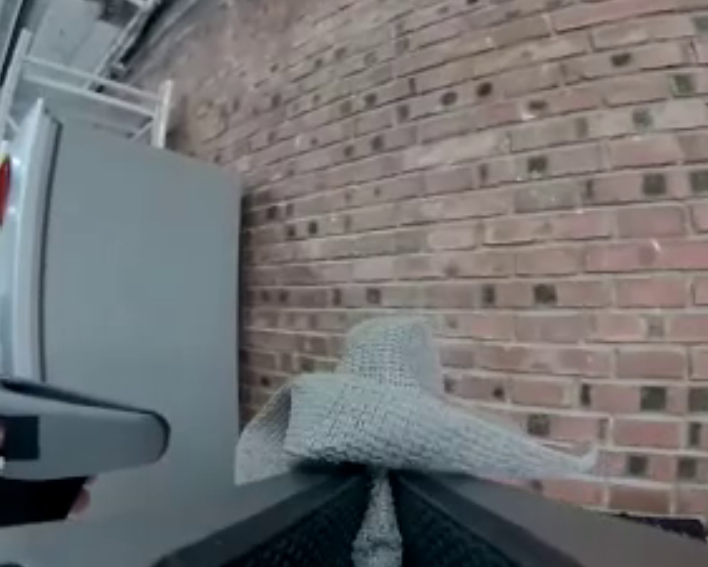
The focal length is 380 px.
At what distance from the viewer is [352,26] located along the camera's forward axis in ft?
2.94

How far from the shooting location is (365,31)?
34.23 inches

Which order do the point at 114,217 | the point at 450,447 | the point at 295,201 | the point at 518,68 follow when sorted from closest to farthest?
the point at 450,447
the point at 518,68
the point at 114,217
the point at 295,201

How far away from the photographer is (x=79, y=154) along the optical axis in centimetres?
66.2

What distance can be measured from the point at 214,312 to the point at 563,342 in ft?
2.63

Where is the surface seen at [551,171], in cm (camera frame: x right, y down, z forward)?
(35.1, -20.0, 60.8)

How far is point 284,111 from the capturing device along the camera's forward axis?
1.03 meters

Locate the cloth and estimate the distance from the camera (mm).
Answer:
(377, 437), 99 mm

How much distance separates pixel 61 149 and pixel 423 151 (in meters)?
0.74

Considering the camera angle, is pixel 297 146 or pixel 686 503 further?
pixel 297 146

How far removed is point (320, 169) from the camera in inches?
36.97

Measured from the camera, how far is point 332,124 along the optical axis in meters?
0.92

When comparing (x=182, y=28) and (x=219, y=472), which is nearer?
(x=219, y=472)

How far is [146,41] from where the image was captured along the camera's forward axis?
1.76 meters

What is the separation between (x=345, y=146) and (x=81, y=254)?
0.63 metres

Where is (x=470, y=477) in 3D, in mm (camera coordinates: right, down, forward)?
(33, 56, 99)

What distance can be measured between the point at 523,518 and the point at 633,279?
619mm

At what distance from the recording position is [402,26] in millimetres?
802
